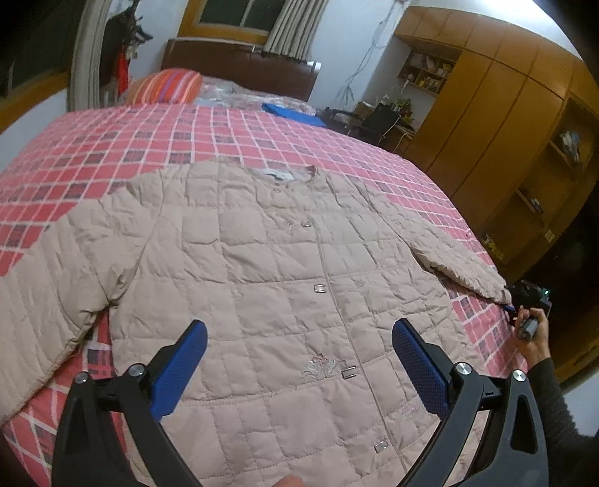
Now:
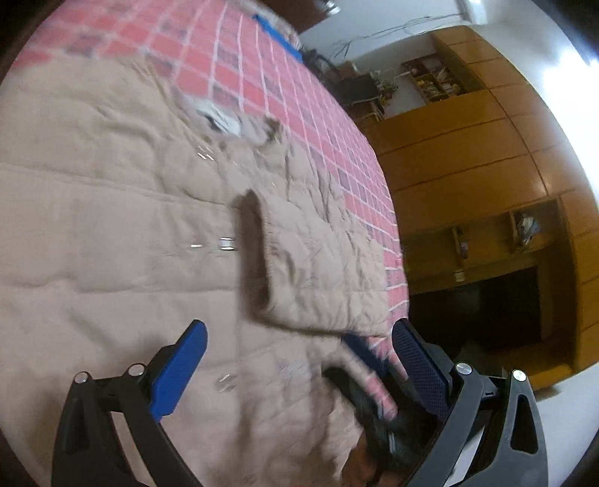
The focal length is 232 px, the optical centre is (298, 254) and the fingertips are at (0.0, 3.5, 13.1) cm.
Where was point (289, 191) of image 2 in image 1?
[338, 199]
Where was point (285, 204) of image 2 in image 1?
[336, 206]
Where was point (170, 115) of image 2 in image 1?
[252, 178]
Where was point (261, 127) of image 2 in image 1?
[305, 173]
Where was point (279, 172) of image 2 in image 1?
[326, 190]
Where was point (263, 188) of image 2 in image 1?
[319, 200]
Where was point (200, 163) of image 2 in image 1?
[276, 194]
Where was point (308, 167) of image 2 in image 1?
[345, 183]
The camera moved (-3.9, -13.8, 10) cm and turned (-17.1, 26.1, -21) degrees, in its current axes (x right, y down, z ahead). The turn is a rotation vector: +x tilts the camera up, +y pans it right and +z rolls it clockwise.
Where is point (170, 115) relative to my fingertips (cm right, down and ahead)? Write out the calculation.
Same point in image 1: (252, 178)
Lens distortion: too large to triangulate
Depth by eye ≈ 13.0 cm
Right of the camera ≈ -9.6 cm
Down from the camera ≈ -10.4 cm
From the fingertips = (right, down, depth) - fingertips = (-9.6, -10.4, 13.0) - (0.0, 3.5, 13.1) = (-9.6, -13.9, -0.1) cm
If I closed now, would that point be between the fingertips? no
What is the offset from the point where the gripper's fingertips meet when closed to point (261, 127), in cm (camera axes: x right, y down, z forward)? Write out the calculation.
Same point in image 1: (305, 173)
Lens distortion: too large to triangulate
Depth by eye ≈ 21.9 cm
Right of the camera ≈ -4.0 cm
Down from the camera ≈ -13.6 cm
From the fingertips = (right, down, depth) - fingertips = (-4.0, -13.6, 21.9) - (0.0, 3.5, 13.1) = (-4.0, -17.1, 8.8) cm
If I closed now, would that point be between the fingertips? no
